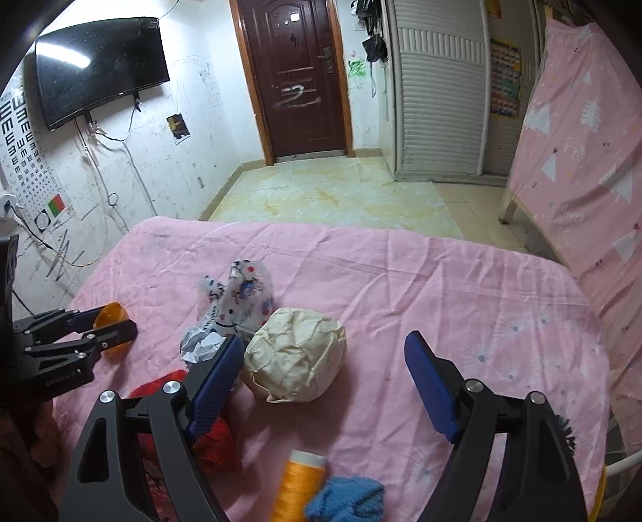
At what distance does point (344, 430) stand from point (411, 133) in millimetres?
1871

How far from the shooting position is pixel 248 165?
2330 millimetres

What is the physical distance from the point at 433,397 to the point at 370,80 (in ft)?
7.794

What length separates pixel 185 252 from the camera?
22.8cm

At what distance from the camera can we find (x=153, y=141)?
3.481 feet

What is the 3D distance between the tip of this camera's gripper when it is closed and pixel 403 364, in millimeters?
48

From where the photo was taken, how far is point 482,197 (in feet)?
5.064

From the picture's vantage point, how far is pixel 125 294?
199 mm

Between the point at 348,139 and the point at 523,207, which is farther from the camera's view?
the point at 348,139

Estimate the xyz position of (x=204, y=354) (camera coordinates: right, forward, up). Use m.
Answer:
(-0.062, 0.113, -0.042)

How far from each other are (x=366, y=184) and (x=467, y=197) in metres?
0.796

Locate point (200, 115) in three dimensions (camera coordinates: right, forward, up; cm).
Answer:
(-98.0, 150.1, 127.1)

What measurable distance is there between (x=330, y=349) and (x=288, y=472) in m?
0.066

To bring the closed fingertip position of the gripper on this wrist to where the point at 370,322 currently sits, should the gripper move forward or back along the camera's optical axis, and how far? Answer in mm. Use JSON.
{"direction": "forward", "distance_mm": 23}

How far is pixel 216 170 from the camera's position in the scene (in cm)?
187.8

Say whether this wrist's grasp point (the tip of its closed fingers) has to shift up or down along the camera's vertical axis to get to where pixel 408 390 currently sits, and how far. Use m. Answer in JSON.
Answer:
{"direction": "down", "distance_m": 0.027}

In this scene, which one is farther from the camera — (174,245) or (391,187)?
(391,187)

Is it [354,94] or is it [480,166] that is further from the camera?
[354,94]

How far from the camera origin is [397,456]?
0.095m

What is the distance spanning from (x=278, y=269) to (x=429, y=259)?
11.9 centimetres

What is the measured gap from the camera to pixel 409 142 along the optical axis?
1543mm

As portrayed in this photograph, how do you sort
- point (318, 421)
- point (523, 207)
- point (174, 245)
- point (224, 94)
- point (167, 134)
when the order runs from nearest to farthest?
1. point (318, 421)
2. point (174, 245)
3. point (523, 207)
4. point (167, 134)
5. point (224, 94)

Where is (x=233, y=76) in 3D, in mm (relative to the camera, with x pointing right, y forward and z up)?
(-817, 1618, 1814)

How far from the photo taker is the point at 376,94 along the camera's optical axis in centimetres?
169.9

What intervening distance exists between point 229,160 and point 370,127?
137.9 cm

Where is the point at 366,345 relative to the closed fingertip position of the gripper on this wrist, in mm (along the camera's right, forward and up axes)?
(25, 12, -6)

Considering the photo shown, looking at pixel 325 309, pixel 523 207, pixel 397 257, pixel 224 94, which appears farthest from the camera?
pixel 224 94
